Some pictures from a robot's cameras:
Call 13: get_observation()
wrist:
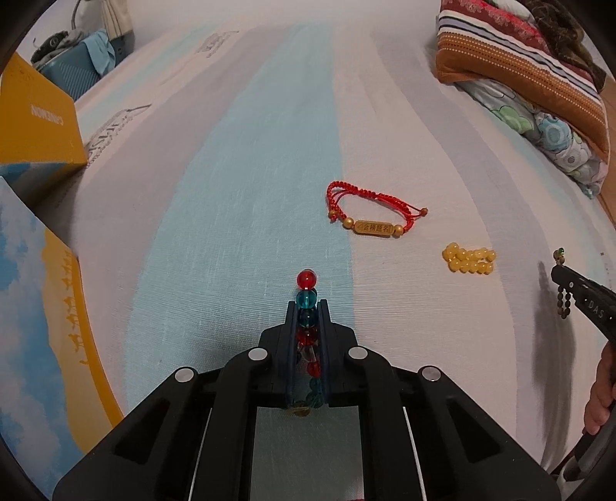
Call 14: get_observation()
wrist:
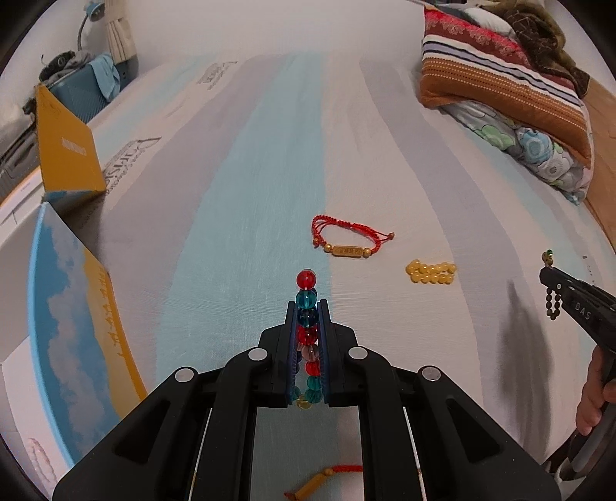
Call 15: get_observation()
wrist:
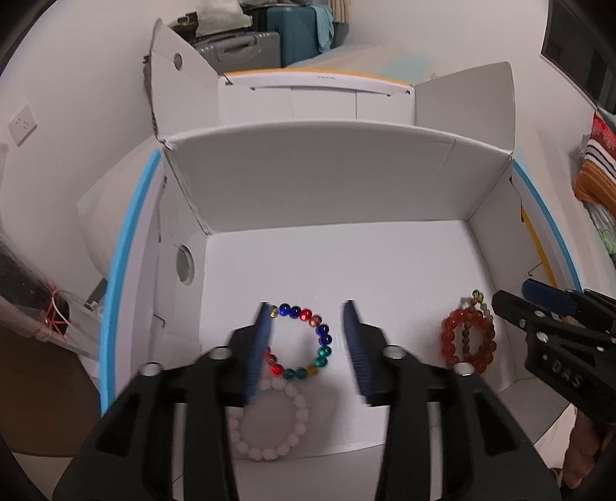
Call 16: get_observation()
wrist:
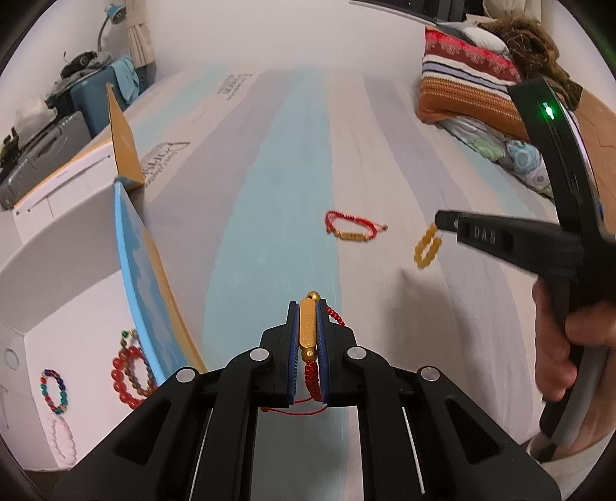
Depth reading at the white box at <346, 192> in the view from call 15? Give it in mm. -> 210
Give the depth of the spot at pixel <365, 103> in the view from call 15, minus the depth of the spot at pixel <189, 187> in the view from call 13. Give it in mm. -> 148
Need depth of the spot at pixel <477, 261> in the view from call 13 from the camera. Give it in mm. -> 167
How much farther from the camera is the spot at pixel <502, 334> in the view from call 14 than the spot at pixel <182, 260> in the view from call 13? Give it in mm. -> 32
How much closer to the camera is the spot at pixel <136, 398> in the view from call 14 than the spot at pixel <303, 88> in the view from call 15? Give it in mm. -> 196
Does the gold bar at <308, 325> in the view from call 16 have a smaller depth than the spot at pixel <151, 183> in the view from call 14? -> yes
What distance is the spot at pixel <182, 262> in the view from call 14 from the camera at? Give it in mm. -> 211
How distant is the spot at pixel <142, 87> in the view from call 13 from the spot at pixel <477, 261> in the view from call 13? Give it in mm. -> 700
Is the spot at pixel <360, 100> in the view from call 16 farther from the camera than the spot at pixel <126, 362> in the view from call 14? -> yes
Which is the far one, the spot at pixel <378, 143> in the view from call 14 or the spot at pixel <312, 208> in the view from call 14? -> spot at pixel <378, 143> in the view from call 14
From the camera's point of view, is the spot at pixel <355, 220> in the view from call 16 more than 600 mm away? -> no
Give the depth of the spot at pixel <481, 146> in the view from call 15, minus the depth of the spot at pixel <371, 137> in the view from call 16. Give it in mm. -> -367
